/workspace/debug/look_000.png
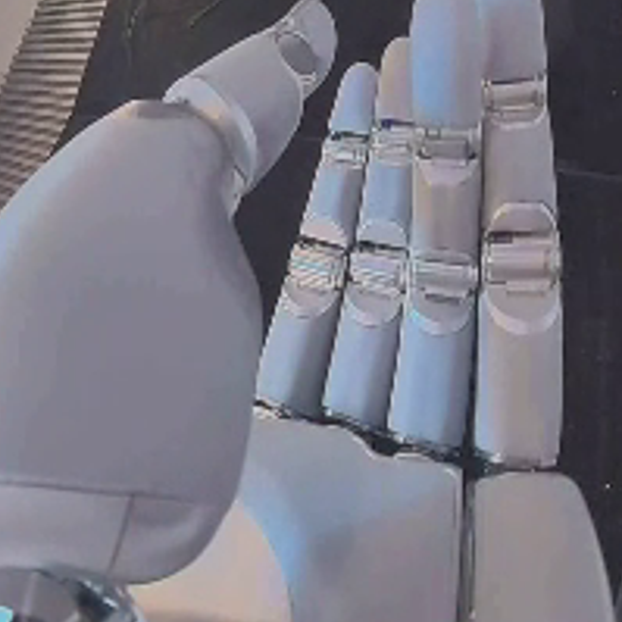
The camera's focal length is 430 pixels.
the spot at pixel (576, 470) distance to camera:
634 millimeters
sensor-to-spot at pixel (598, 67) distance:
675 millimeters
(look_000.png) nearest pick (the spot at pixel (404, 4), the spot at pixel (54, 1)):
the spot at pixel (404, 4)
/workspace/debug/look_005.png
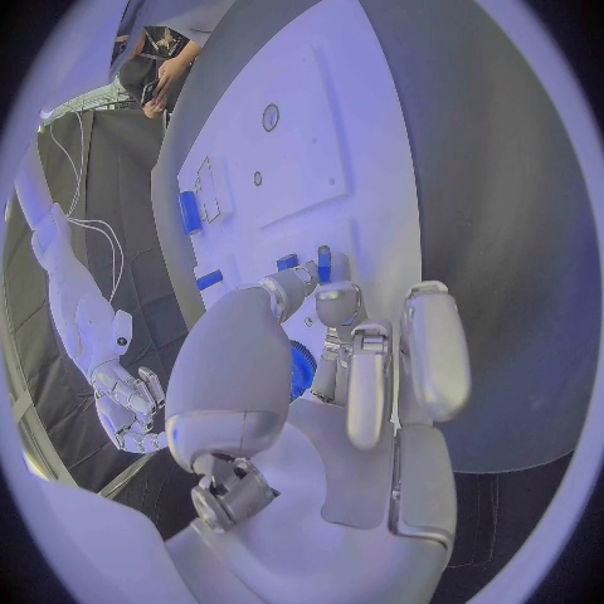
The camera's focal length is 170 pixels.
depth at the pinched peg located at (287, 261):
151 millimeters
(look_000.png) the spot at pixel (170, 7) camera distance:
936 millimeters
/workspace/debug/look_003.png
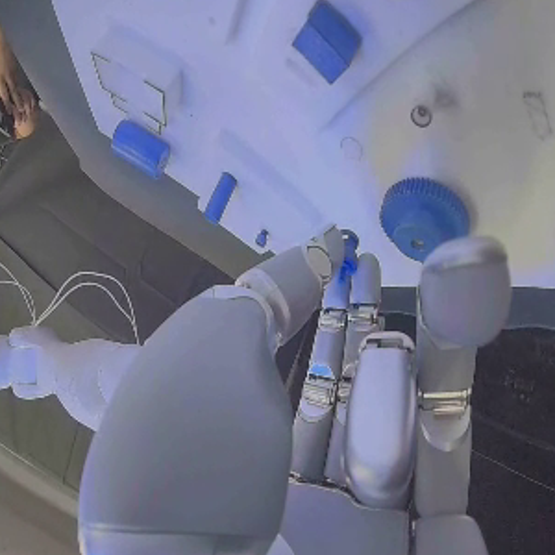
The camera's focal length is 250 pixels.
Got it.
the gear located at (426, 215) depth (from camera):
135 millimeters
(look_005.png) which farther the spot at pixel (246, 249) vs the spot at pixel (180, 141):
the spot at pixel (180, 141)
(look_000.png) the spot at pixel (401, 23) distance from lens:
765 millimeters
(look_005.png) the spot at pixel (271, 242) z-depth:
181 millimeters
